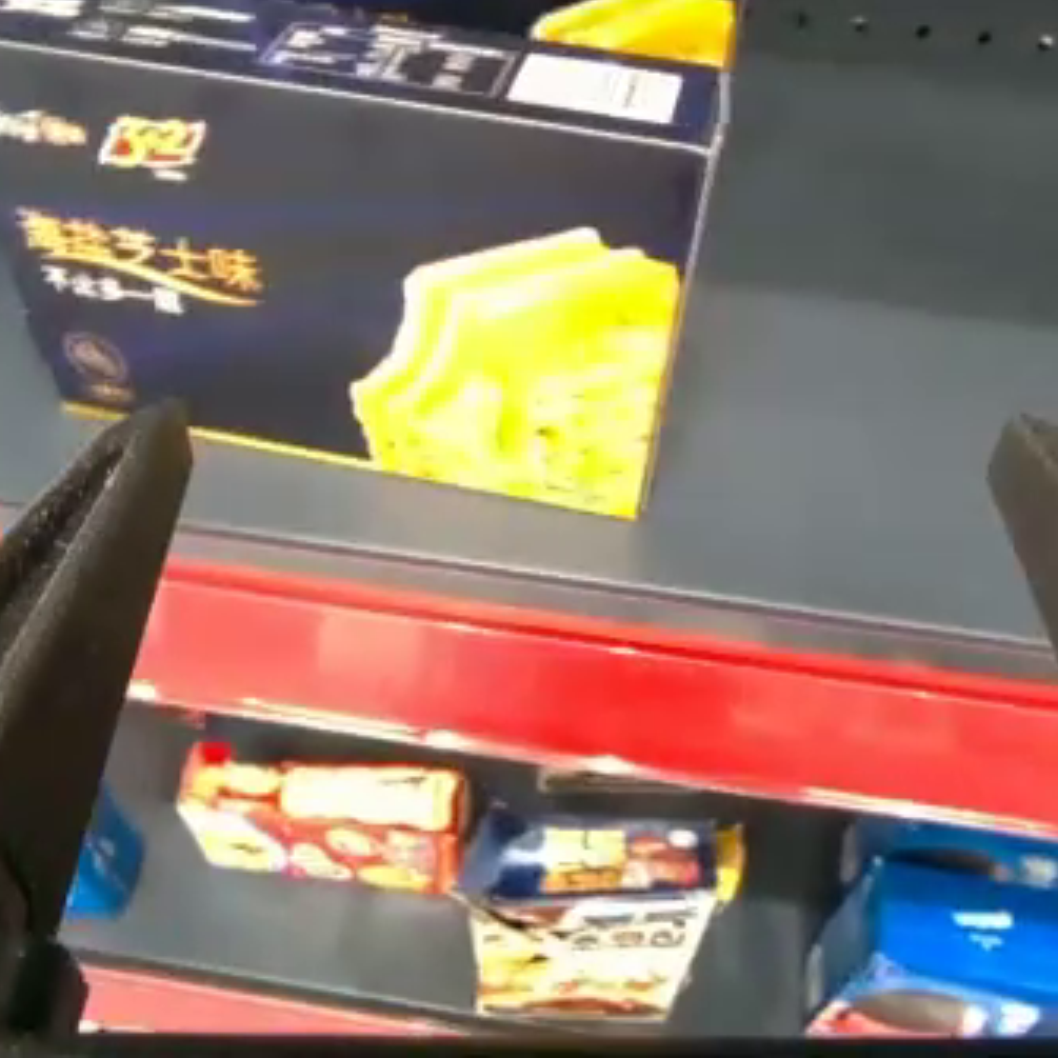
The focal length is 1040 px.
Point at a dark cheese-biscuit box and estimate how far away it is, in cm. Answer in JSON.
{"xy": [342, 216], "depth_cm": 21.2}
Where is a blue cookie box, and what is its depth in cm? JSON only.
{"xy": [933, 933], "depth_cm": 48.0}
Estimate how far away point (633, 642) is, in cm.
24.4
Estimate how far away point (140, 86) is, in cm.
20.1
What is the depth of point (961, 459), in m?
0.282
